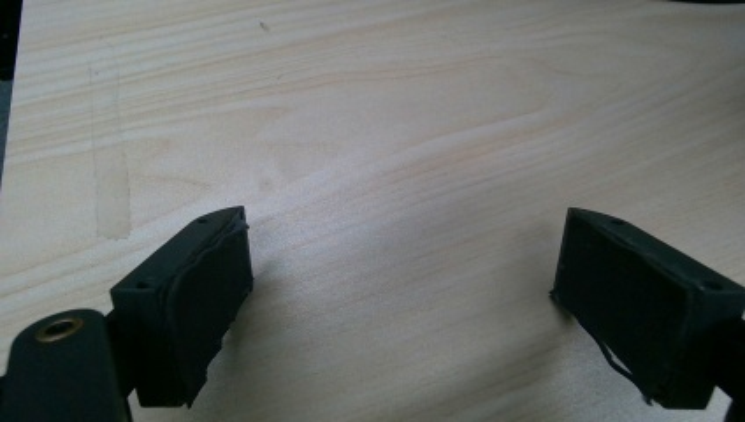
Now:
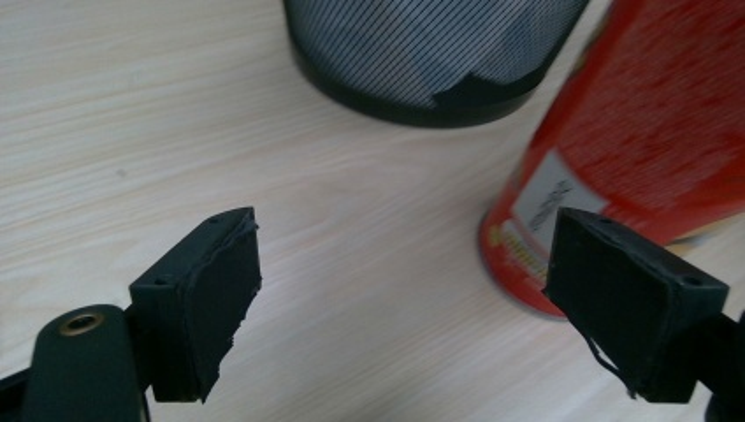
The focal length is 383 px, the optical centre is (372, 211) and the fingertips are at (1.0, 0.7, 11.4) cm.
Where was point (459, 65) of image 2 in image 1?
out of view
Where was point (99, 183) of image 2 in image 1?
[238, 37]
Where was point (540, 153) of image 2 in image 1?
out of view
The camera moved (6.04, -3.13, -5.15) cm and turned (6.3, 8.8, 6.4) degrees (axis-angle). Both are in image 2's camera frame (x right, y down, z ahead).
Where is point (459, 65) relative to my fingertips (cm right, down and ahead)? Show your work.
In image 1: out of view, so can't triangulate
Estimated depth: about 20.4 cm
Right of the camera = (x - centre x) * depth / focal length = (459 - 372) * 20.4 / 383 = 4.6 cm
Down from the camera = (y - centre y) * depth / focal length = (65 - 211) * 20.4 / 383 = -7.8 cm
From the fingertips = (right, down, depth) - fingertips = (4.6, -7.8, 20.4) - (1.0, 0.7, 11.4) = (3.6, -8.5, 9.0) cm
Is that point where the fingertips would close? no
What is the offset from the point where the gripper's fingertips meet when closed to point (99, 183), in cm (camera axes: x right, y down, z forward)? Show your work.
In image 1: (238, 37)
Lens distortion: small
Corrected for the turn = (238, 37) rotated by (-6.3, -8.8, -6.4) degrees = (158, 95)
Parallax in y = 95 - 183 = -88 px
Pixels from centre = 95 - 211 = -116 px
Depth = (focal length * move down - pixels from centre * move ahead) / parallax = (383 * (-3.13) - (-116) * (-5.15)) / (-88) = (-1198.79 - 597.4) / (-88) = -1796.19 / (-88) = 20.4 cm
Right of the camera: about -14.7 cm
Down from the camera: about -1.5 cm
From the fingertips = (right, down, depth) - fingertips = (-14.7, -1.5, 20.4) - (1.0, 0.7, 11.4) = (-15.7, -2.2, 9.0) cm
Is that point where the fingertips would close? no
